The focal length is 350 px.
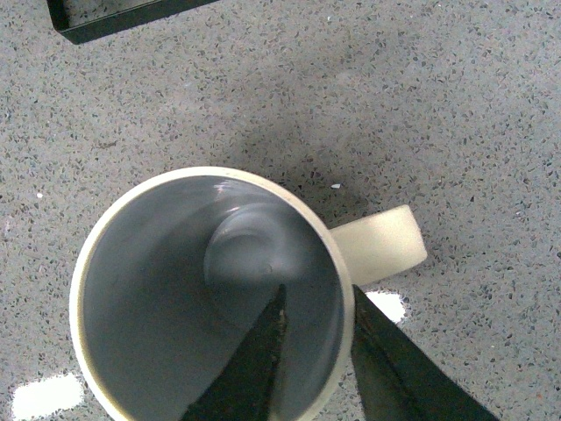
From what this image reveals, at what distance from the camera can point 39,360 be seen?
0.200 metres

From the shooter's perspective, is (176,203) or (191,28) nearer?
(176,203)

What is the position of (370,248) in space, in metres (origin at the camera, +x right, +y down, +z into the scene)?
(0.030, 0.011, 0.117)

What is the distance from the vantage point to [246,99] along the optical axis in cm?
19.5

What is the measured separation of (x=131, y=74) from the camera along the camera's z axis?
0.659ft

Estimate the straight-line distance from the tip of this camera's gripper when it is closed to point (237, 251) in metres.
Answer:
0.076

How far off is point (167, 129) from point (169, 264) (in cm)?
9.5

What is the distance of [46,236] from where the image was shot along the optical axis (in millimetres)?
202

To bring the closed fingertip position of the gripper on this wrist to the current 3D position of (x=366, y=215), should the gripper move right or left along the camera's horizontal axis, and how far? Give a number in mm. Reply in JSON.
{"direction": "right", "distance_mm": 38}

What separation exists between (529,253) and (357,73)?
5.20 inches

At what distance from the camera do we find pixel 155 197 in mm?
96

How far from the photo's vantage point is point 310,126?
19.1 cm

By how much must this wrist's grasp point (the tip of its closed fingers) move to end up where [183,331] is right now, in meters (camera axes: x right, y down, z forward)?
(-0.044, 0.021, 0.030)

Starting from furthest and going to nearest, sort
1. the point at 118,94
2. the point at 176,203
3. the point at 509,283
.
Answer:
the point at 118,94 > the point at 509,283 > the point at 176,203

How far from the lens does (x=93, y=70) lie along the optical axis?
203 mm

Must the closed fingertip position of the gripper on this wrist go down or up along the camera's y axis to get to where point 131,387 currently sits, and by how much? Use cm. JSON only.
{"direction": "down", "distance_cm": 2.3}

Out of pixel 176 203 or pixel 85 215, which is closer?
pixel 176 203

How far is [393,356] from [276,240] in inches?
4.02

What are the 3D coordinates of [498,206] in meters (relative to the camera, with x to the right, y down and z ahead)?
(0.114, -0.004, 0.182)

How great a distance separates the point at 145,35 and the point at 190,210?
5.32 inches

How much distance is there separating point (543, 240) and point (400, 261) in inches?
4.53

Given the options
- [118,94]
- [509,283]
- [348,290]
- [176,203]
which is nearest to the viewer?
[348,290]

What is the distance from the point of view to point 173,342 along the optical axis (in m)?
0.120

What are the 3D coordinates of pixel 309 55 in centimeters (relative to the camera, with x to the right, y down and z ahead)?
(1.6, -8.8, 19.3)

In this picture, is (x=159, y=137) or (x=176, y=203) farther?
(x=159, y=137)

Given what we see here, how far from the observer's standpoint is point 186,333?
0.130 metres

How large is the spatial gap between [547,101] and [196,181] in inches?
7.55
